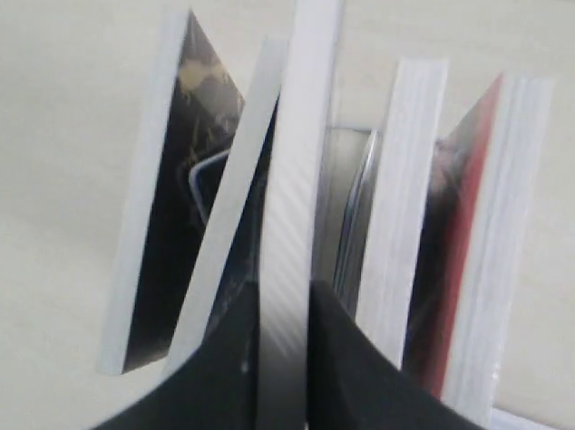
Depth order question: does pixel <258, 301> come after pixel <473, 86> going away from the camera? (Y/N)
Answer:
N
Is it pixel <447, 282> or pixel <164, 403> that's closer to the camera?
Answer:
pixel <164, 403>
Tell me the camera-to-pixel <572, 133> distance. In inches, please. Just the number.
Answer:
14.0
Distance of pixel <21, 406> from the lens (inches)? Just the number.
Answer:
15.8
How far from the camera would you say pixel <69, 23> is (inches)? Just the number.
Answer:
17.7
